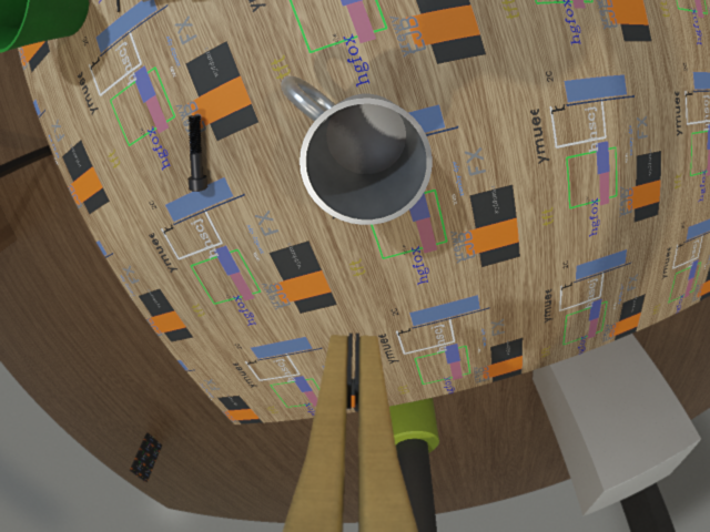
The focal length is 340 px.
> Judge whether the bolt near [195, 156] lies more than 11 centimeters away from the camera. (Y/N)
Y
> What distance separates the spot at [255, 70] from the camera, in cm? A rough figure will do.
24 centimeters
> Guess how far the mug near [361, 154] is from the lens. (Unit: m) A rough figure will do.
0.27 meters
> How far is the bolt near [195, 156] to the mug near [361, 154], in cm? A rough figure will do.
15 centimeters
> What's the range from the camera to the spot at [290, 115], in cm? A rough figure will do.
26 centimeters
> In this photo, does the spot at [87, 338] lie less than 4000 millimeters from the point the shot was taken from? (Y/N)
Y
